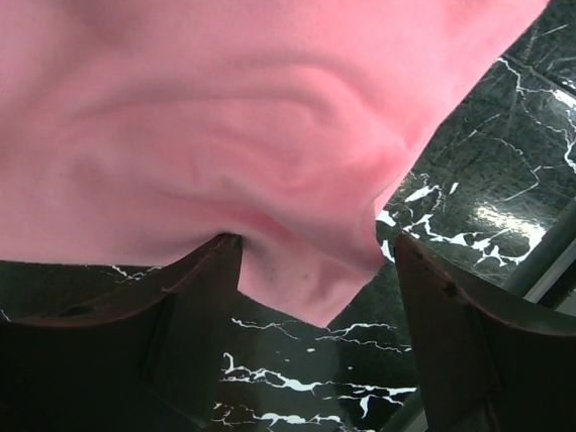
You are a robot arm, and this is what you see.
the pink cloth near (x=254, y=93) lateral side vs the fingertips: Left
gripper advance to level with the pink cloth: 3.0 centimetres
